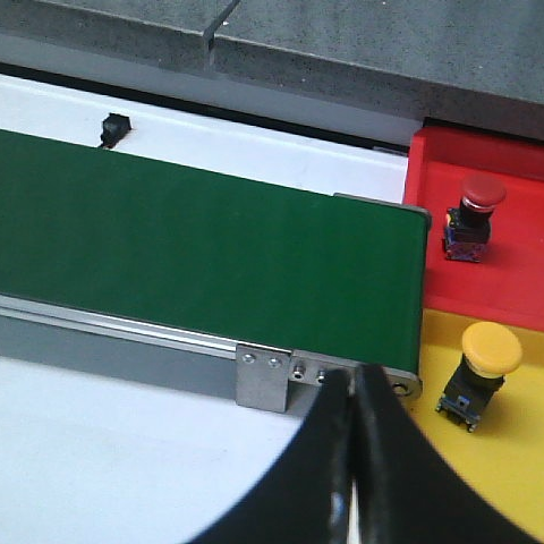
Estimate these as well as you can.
In image coordinates where y increases downward, which object has the bigger y value: the yellow cap at column 490, row 346 or the red cap at column 483, row 189?
the yellow cap

Which way should the camera turn, right or left, for the yellow cap at column 490, row 346 to leave the frame before whatever is at the centre of the current view does?
left

